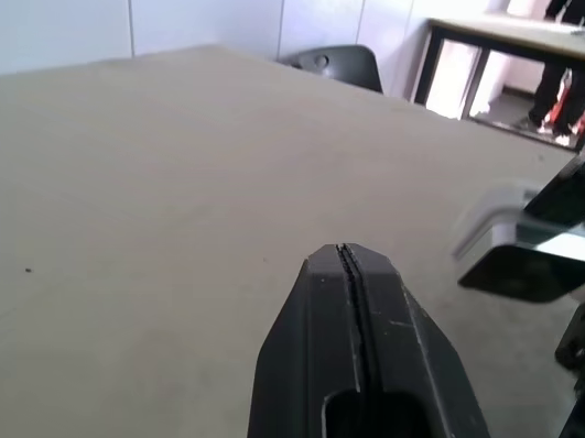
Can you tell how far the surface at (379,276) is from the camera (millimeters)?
Looks like 74 mm.
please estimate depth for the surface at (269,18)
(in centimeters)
Looks like 84.1 cm.
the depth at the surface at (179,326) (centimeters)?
Looks like 20.5 cm.
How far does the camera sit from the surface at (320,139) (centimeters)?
The camera is 43.9 cm from the surface at (320,139).
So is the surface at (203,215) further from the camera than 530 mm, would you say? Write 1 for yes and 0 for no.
0
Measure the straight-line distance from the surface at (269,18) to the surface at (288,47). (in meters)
Looks like 0.082 m.
